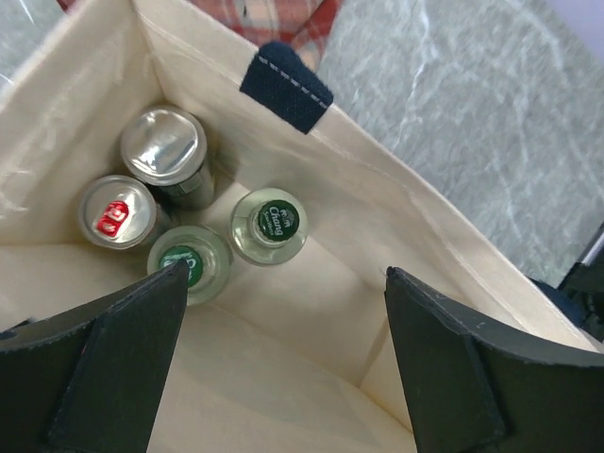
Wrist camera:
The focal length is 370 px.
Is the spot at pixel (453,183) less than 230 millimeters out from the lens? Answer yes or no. no
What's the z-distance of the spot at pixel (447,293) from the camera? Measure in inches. The distance from the camera to the spot at pixel (447,293) is 10.6 inches.
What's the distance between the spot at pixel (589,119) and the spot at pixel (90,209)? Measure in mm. The distance of the spot at pixel (589,119) from the spot at pixel (90,209) is about 609 millimeters.
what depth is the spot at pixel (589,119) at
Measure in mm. In this image, the depth of the spot at pixel (589,119) is roughly 499 millimeters.
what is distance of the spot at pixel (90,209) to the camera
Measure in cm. The camera is separated from the spot at pixel (90,209) by 24.9 centimeters.
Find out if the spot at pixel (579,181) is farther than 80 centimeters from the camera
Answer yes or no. no
